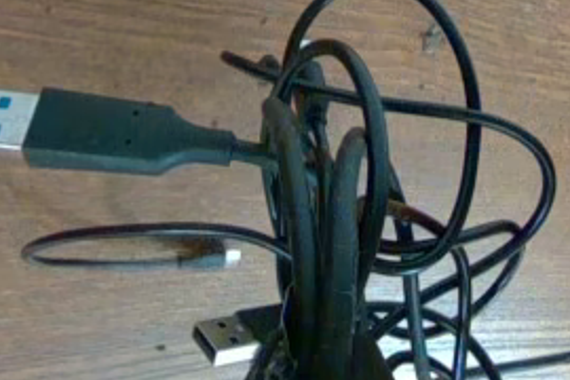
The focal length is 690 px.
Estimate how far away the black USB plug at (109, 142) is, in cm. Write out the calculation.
Actual span ≈ 1.9 cm
Edges: (108, 170), (113, 98)
Span in the image = √((113 − 108)² + (170 − 98)²) = 72 px
Depth = focal length × actual span / span in the image = 690 × 1.9 / 72 = 18.2 cm
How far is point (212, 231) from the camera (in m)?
0.304
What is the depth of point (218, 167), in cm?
30.9
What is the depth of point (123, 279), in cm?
29.5
